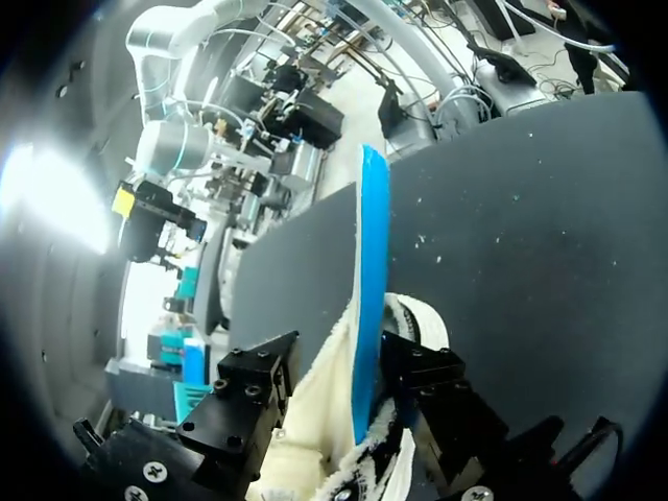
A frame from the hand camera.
**Question:** Figure out whether the spot at pixel (242,279) or the spot at pixel (283,205) is nearer the camera.
**Answer:** The spot at pixel (242,279)

**Question:** What's the depth to the spot at pixel (183,395)?
**Answer:** About 32.6 centimeters

**Question:** Range to the spot at pixel (343,217)?
**Answer:** About 27.2 centimeters

